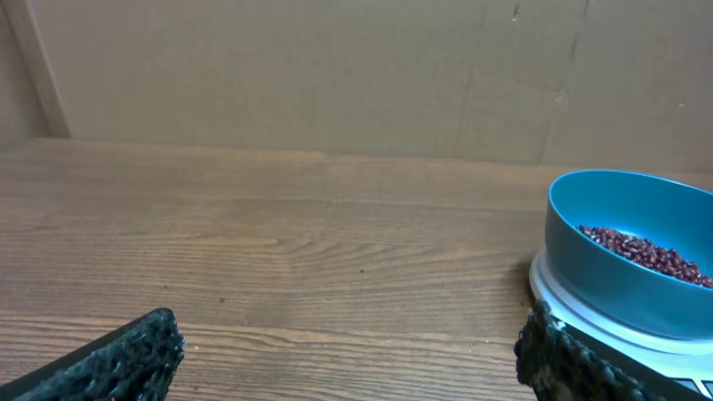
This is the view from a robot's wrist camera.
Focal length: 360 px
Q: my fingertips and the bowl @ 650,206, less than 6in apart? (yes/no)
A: no
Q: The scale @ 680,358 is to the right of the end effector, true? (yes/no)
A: yes
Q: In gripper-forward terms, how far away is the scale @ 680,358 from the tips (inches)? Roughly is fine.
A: 4
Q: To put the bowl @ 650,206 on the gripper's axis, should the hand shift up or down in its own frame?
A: down
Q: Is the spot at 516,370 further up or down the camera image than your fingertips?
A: down
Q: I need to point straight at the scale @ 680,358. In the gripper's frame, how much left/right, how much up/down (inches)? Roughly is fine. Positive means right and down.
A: [9, 6]
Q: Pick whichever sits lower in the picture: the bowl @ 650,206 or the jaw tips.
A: the jaw tips
